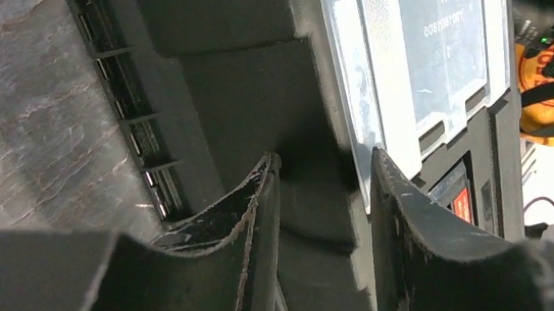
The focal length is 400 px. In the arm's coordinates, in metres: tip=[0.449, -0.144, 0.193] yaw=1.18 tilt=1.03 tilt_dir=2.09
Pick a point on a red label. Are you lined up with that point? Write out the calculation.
Red label: at (461, 203)
Where the gripper would land if it went straight down: (327, 157)
Gap right in the image ≈ 0.082 m
Gap up in the image ≈ -0.036 m
Image right, in the arm's axes = (cos(yaw), sin(yaw)) = (cos(1.18), sin(1.18)) = (0.381, 0.925)
Image up, in the arm's axes = (-sin(yaw), cos(yaw)) = (-0.925, 0.381)
Move = gap right * image right + gap up * image up = 0.082 * (0.381, 0.925) + (-0.036) * (-0.925, 0.381) = (0.065, 0.062) m
Goal = tip + move = (0.449, -0.144) + (0.065, 0.062) = (0.514, -0.082) m
Distance to move = sqrt(0.065^2 + 0.062^2) = 0.090 m
Lined up (within 0.02 m)? 0.090 >= 0.02, so no
